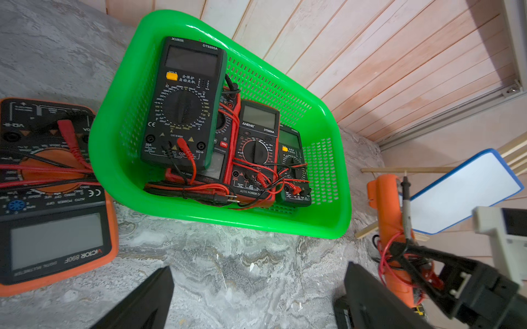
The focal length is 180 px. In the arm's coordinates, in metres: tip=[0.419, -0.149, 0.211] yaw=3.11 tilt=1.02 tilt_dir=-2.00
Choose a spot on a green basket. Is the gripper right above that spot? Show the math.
Green basket: pixel (123, 174)
Going straight down, the gripper lands at: (179, 265)
Gap right in the image ~ -0.078 m
Gap up in the image ~ 0.072 m
Image right, in the arm's axes = (cos(yaw), sin(yaw)) = (cos(3.11), sin(3.11)) = (-1.000, 0.032)
Image up, in the arm's axes = (-sin(yaw), cos(yaw)) = (-0.032, -1.000)
Move = gap right * image right + gap up * image up = -0.078 * (-1.000, 0.032) + 0.072 * (-0.032, -1.000) = (0.076, -0.074) m
Goal = tip + move = (0.419, -0.149) + (0.076, -0.074) = (0.495, -0.223) m
Length of the move = sqrt(0.076**2 + (-0.074)**2) = 0.106 m
Lined up (within 0.02 m)? 0.106 >= 0.02, so no
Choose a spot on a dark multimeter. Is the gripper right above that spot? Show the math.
Dark multimeter: pixel (193, 62)
Going straight down, the gripper lands at: (179, 265)
Gap right in the image ~ -0.042 m (measured in the arm's xy plane; from this camera angle, the point appears right of the landing spot)
Gap up in the image ~ 0.228 m
Image right, in the arm's axes = (cos(yaw), sin(yaw)) = (cos(3.11), sin(3.11)) = (-1.000, 0.032)
Image up, in the arm's axes = (-sin(yaw), cos(yaw)) = (-0.032, -1.000)
Move = gap right * image right + gap up * image up = -0.042 * (-1.000, 0.032) + 0.228 * (-0.032, -1.000) = (0.035, -0.229) m
Goal = tip + move = (0.419, -0.149) + (0.035, -0.229) = (0.454, -0.378) m
Length of the move = sqrt(0.035**2 + (-0.229)**2) = 0.232 m
Lined up (within 0.02 m)? 0.232 >= 0.02, so no
